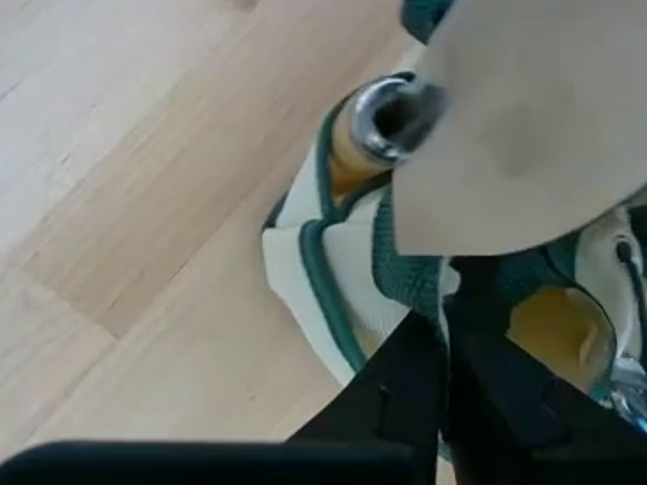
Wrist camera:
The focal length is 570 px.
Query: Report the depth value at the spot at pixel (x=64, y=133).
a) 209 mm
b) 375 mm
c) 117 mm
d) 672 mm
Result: a)
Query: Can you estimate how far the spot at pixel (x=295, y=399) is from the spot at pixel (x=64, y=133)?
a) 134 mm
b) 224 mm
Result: a)
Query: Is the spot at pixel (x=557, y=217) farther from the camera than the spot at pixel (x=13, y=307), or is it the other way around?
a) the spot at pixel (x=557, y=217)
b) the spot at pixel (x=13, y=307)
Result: b)
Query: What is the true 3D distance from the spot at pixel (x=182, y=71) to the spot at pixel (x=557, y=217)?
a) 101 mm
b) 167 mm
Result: b)
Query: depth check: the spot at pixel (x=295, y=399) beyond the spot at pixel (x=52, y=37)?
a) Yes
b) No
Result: a)
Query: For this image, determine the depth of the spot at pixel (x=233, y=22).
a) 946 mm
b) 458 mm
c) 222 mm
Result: c)
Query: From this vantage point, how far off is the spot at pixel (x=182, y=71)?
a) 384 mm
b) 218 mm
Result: b)
